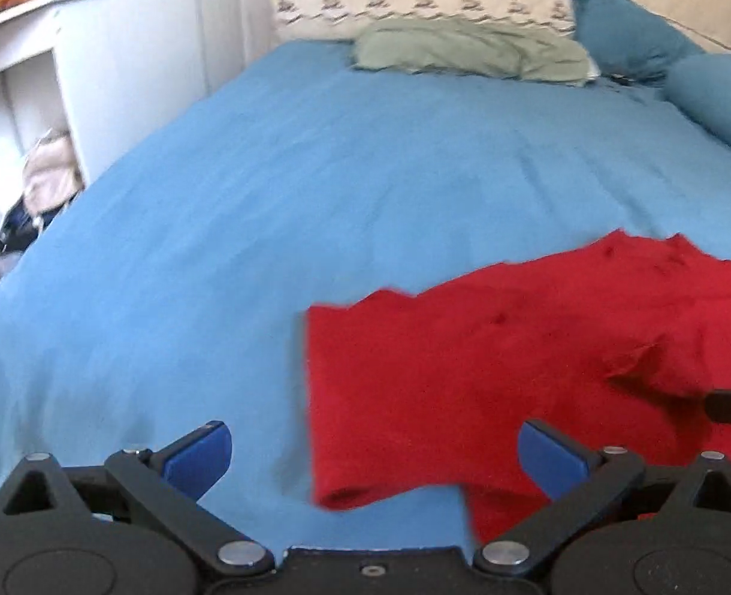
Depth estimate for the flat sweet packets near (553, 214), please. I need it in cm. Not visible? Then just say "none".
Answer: none
Checking: how far is the surface at (307, 389) from my camera right now? I need it in cm.
Answer: Around 26.2 centimetres
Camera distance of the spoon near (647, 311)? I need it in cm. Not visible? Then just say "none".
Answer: none
Can you tell how far the blue bedspread near (319, 164) is from the camera? I need it in cm. Not visible? Then just say "none".
Answer: Around 52.6 centimetres
Give me the depth of the surface at (16, 429). I need it in cm.
Answer: Around 22.3 centimetres
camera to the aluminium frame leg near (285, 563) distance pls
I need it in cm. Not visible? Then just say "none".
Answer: none
